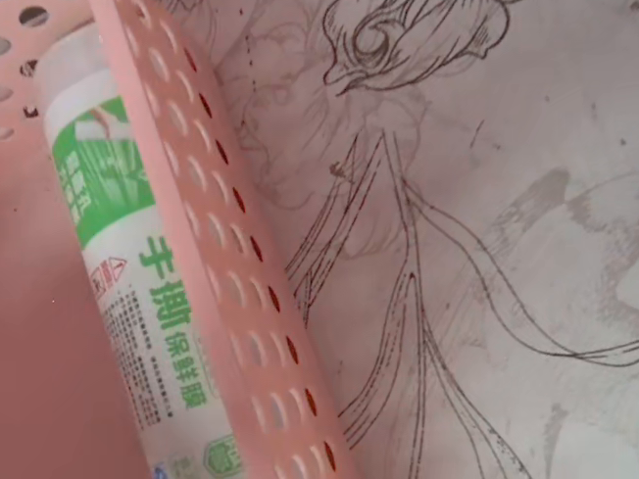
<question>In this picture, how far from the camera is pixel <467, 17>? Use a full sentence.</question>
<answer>Pixel <467, 17> is at a depth of 20.5 centimetres.</answer>
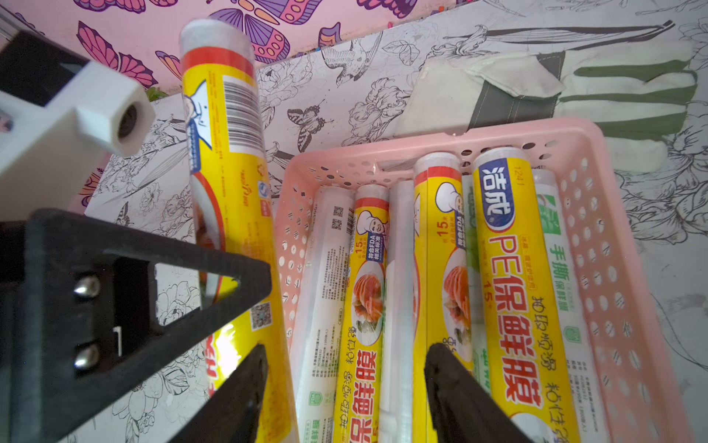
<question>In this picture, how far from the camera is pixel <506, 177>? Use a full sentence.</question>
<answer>Pixel <506, 177> is at a depth of 18.0 centimetres.</answer>
